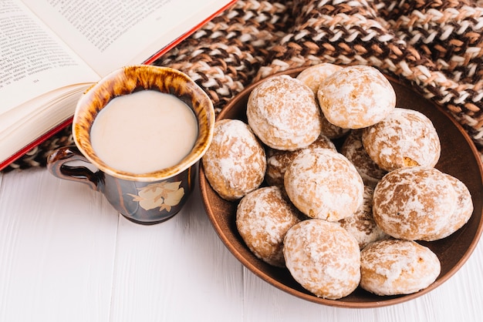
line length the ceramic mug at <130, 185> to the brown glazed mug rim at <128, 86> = 2.6 in
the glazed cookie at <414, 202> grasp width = 2.1 in
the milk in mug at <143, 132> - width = 2.7 in
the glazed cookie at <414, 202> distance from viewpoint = 18.2 in
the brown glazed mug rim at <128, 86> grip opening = 3.5 in
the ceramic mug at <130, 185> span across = 3.3 in
